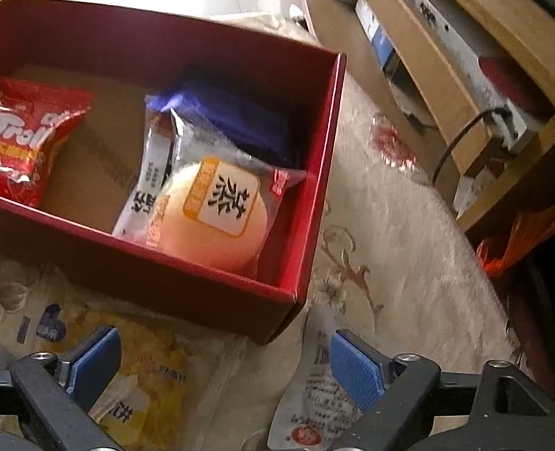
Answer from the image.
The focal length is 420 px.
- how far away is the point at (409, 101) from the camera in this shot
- That's 0.640 metres.
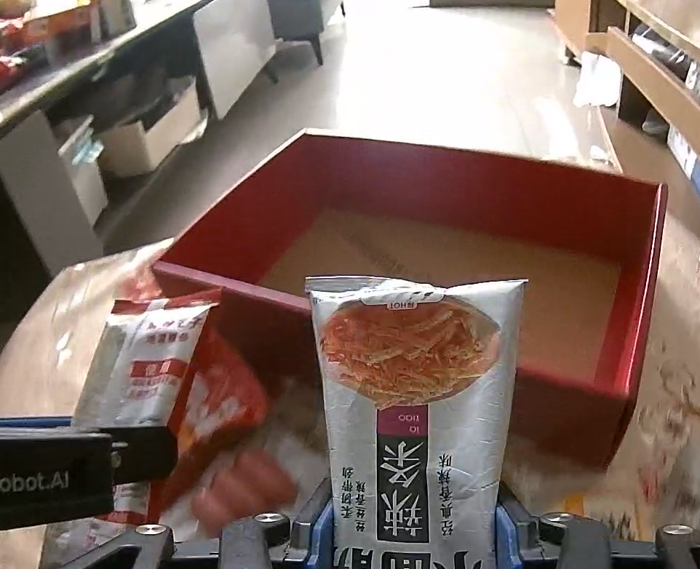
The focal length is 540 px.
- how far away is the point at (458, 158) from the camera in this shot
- That's 0.373 metres.
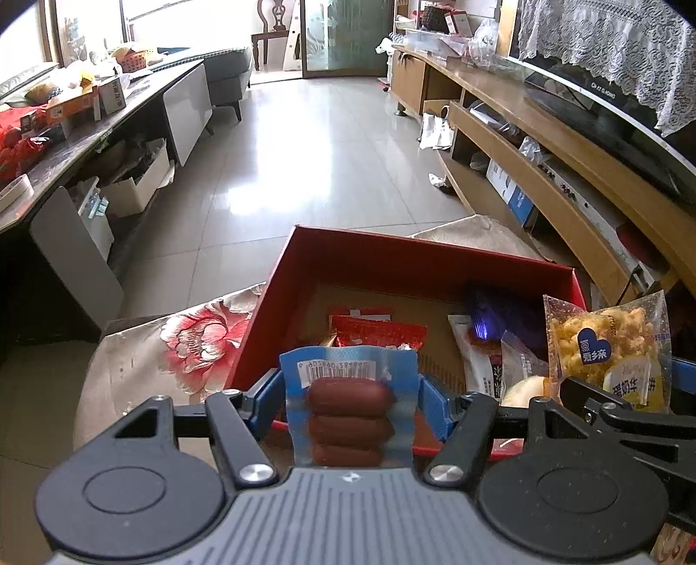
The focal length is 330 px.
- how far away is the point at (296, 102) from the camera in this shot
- That's 1.631 metres.
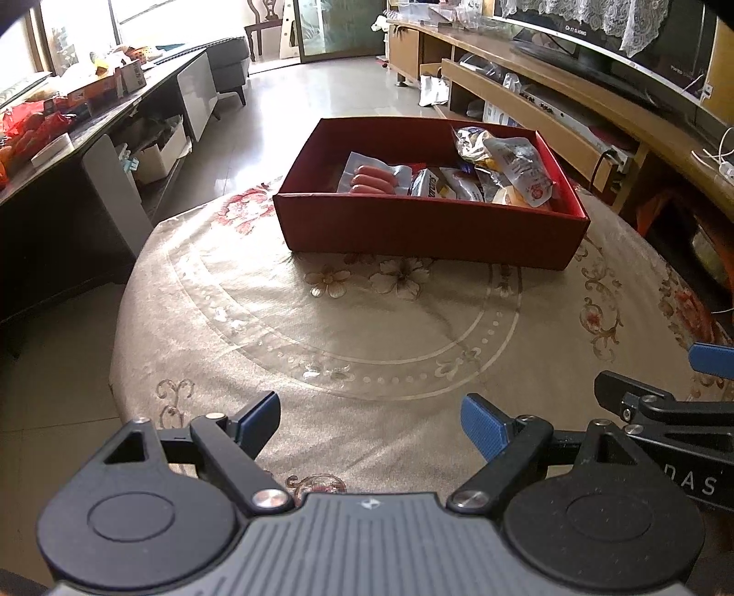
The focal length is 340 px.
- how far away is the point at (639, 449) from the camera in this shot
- That's 0.067 metres.
